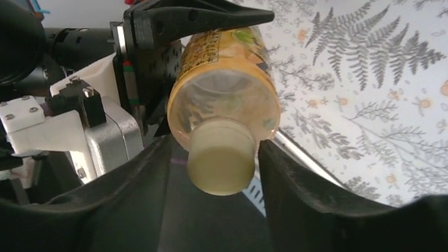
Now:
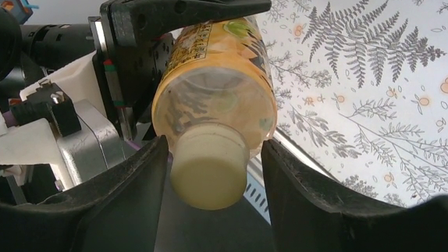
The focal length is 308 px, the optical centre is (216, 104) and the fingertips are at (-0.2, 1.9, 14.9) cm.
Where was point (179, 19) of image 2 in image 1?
[192, 27]
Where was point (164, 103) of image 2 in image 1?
[177, 102]
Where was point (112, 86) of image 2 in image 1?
[129, 85]
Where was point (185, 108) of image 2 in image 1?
[193, 108]
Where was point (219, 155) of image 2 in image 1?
[231, 145]
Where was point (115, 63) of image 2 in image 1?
[133, 64]
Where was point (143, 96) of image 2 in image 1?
[155, 96]
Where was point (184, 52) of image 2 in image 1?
[197, 56]
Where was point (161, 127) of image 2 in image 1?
[174, 124]
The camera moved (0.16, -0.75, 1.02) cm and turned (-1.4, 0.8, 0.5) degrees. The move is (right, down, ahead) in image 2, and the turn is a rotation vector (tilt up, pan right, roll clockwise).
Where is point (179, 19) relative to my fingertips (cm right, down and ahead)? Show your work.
In image 1: (192, 27)
Lens distortion: small
Without the rotation = (192, 27) rotated by (1.4, -0.8, -0.5) degrees = (187, 19)
Disparity in x = 187 - 179 = 8 px, too small to triangulate
Estimated depth ~ 17.7 cm
Right of the camera = (x - centre x) * depth / focal length = (179 - 216) * 17.7 / 308 = -2.1 cm
Down from the camera = (y - centre y) * depth / focal length = (19 - 104) * 17.7 / 308 = -4.9 cm
Offset = (right, down, depth) - fingertips = (-2.1, -4.9, 17.7) - (-0.2, 1.9, 14.9) = (-1.9, -6.8, 2.8) cm
Is that point where the fingertips would close? no
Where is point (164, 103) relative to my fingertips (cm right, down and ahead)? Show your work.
In image 1: (177, 102)
Lens distortion: small
Without the rotation = (177, 102) rotated by (1.4, -0.8, -0.5) degrees = (173, 95)
Disparity in x = 173 - 164 = 9 px, too small to triangulate
Estimated depth ~ 14.8 cm
Right of the camera = (x - centre x) * depth / focal length = (164 - 216) * 14.8 / 308 = -2.5 cm
Down from the camera = (y - centre y) * depth / focal length = (103 - 104) * 14.8 / 308 = 0.0 cm
Offset = (right, down, depth) - fingertips = (-2.5, 0.0, 14.8) - (-0.2, 1.9, 14.9) = (-2.3, -1.9, -0.1) cm
Is that point where the fingertips would close? maybe
